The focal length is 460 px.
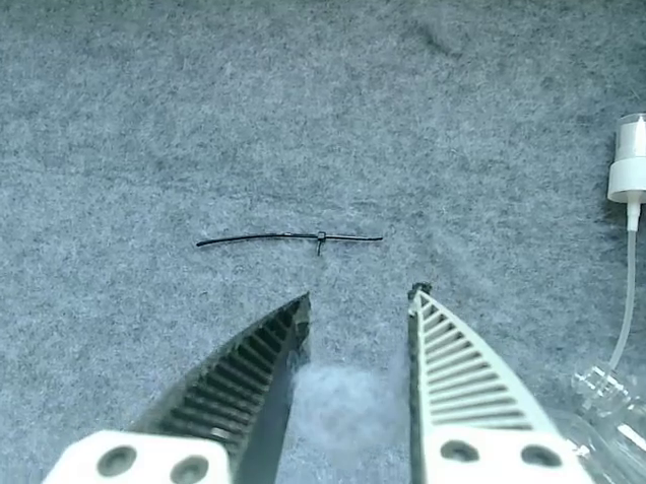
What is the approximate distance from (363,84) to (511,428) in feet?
0.744

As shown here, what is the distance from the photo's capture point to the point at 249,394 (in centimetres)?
9.7

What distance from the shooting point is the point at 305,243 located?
0.263 m

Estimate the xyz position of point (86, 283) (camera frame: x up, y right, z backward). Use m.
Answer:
(-0.026, -0.147, -0.286)

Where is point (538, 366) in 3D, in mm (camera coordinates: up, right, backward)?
(-62, 108, -231)

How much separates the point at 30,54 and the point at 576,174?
0.359 metres

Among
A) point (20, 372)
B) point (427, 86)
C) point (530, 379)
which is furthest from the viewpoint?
point (20, 372)

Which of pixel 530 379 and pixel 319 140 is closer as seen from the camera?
pixel 530 379

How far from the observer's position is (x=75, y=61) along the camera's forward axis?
31.2 centimetres

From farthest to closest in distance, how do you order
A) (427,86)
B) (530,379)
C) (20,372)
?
(20,372) → (427,86) → (530,379)

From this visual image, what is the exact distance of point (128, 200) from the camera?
28.9 cm

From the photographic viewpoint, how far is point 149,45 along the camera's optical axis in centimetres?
30.2

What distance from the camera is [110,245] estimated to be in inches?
11.29

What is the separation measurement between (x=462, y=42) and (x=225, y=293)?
0.198 m

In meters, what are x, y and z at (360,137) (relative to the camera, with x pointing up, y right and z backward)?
(0.061, 0.021, -0.266)

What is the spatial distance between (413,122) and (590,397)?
16.8 cm

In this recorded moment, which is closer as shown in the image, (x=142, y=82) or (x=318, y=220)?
(x=318, y=220)

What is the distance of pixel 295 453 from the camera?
247mm

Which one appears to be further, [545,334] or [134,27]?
[134,27]

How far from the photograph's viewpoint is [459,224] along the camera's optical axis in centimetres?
24.8

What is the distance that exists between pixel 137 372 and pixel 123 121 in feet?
0.521

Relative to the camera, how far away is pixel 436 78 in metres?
0.262

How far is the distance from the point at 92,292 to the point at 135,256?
3.5cm
